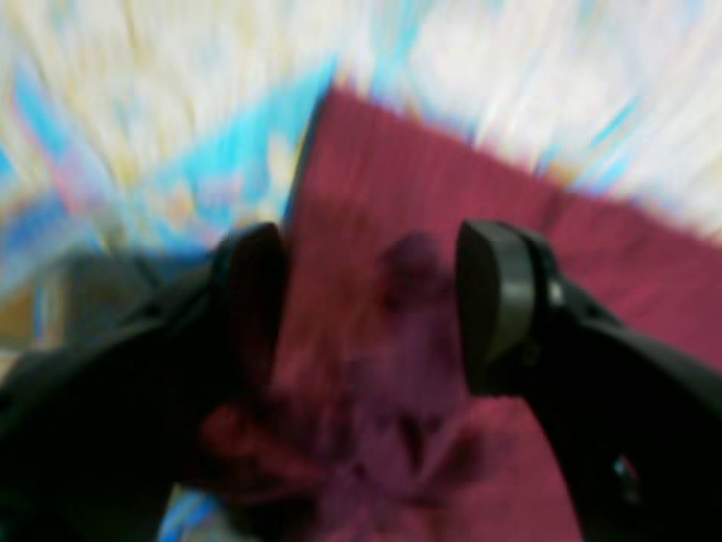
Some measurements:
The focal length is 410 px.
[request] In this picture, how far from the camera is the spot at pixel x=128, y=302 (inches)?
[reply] 5.1 in
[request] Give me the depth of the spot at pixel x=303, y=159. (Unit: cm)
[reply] 13.7 cm
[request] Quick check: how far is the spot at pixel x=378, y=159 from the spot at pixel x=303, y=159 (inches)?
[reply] 1.0 in
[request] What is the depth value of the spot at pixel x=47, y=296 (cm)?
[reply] 12.7 cm
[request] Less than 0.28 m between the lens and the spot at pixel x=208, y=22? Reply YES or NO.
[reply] YES
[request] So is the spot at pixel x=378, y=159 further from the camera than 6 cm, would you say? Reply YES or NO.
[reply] YES
